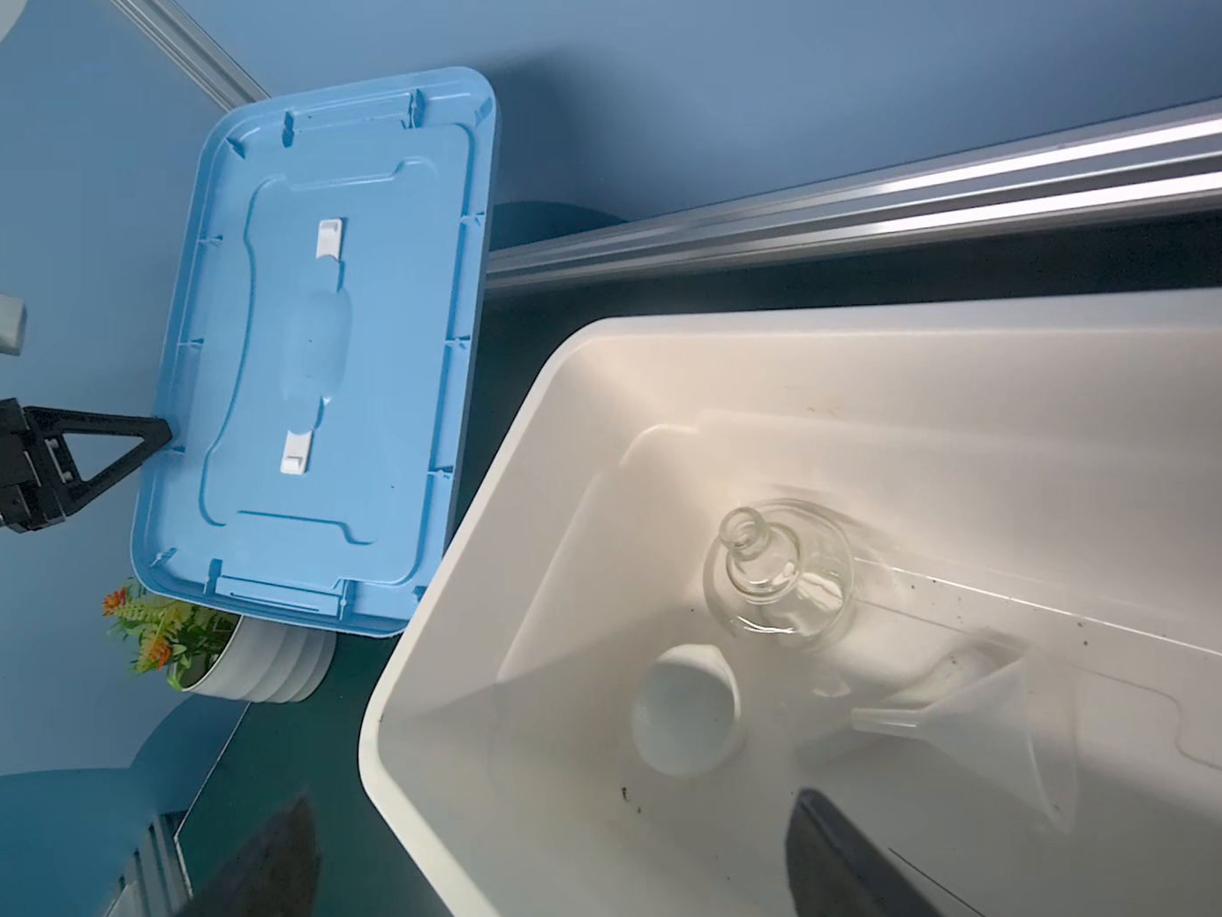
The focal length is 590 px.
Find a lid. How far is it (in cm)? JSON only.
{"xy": [318, 355], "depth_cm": 40.1}
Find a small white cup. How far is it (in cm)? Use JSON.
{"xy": [689, 734], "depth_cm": 29.5}
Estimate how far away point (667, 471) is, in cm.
34.9
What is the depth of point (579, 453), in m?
0.324
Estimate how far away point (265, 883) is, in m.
0.079
